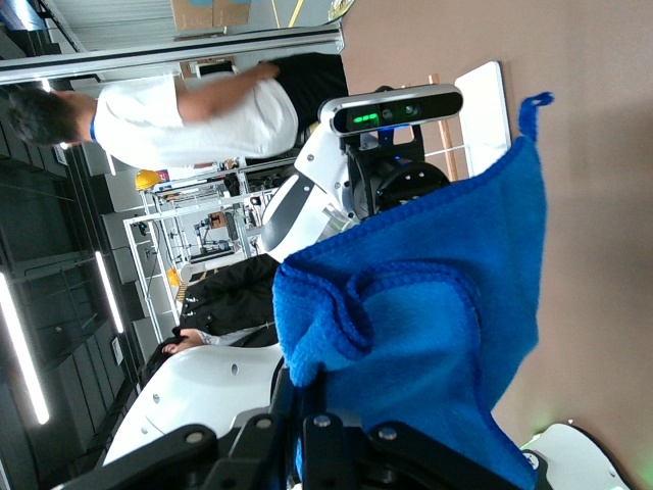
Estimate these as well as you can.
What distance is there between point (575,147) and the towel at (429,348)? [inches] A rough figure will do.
Roughly 19 in.
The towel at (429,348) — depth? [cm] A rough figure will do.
Roughly 16 cm.
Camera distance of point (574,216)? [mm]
Roughly 547 mm.
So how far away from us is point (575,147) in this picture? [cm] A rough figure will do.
Roughly 52 cm.
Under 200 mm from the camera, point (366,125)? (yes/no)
No.
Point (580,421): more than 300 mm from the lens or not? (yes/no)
Yes.
